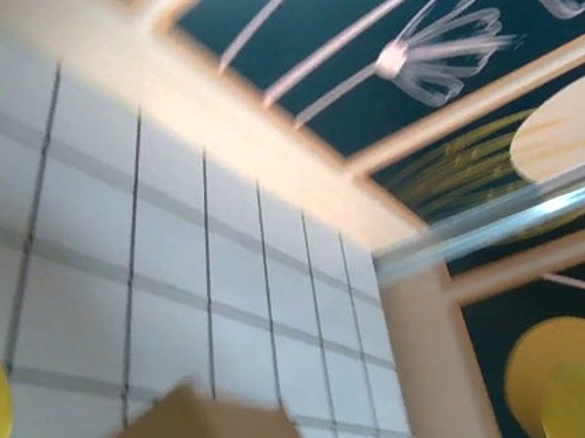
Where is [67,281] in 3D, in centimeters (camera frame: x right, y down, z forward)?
(-18.2, 5.1, 43.4)

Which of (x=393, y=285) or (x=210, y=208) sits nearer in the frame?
(x=210, y=208)

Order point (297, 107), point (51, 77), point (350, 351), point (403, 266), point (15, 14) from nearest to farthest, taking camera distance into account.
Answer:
point (15, 14), point (51, 77), point (297, 107), point (350, 351), point (403, 266)

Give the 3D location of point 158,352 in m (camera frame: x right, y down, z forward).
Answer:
(-0.119, 0.118, 0.481)

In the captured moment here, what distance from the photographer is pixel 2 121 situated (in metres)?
0.44

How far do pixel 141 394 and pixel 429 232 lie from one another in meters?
0.58

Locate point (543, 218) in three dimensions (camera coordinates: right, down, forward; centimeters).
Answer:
(37.1, -0.2, 81.8)

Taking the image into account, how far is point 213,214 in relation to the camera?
0.62 metres

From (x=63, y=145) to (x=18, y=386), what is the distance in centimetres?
21.7

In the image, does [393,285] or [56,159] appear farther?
[393,285]

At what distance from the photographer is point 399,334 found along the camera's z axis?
0.90 meters

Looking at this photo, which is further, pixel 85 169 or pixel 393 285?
pixel 393 285

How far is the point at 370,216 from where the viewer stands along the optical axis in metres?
0.84

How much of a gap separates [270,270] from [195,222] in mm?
129

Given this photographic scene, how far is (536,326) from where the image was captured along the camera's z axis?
2.579 ft

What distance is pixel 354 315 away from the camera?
802mm

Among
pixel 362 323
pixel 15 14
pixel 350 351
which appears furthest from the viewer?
pixel 362 323

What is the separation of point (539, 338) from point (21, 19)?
75.1cm

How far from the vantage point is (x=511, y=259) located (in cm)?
83.8

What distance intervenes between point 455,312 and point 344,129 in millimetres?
377

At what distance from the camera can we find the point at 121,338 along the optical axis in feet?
1.49

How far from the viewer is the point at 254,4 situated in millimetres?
486

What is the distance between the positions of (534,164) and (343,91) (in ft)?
1.10
